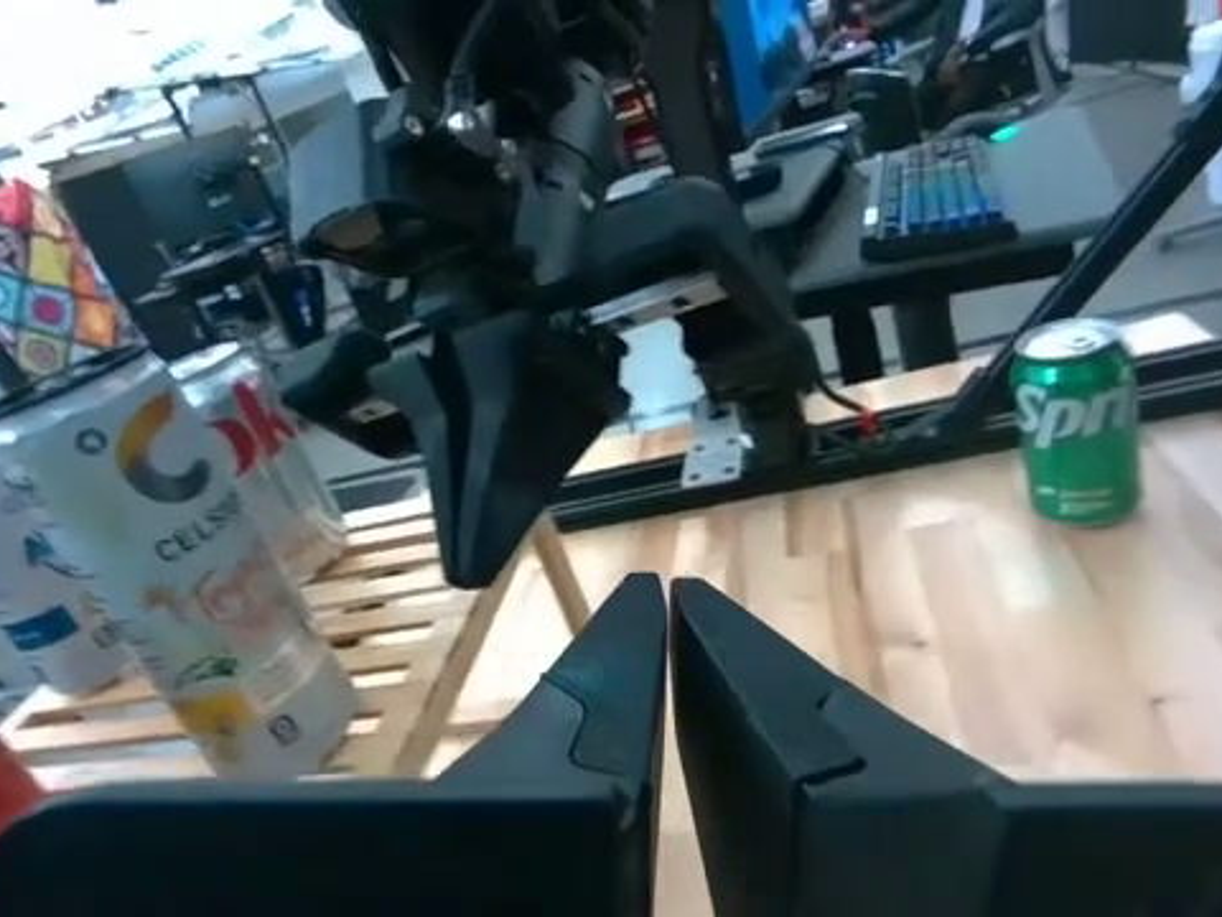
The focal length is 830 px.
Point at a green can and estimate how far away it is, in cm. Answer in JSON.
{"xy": [1073, 368], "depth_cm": 48.3}
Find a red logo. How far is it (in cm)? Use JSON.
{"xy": [258, 431], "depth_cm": 40.2}
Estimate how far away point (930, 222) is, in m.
0.900
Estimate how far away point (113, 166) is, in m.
4.129
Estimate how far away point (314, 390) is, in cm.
30.1
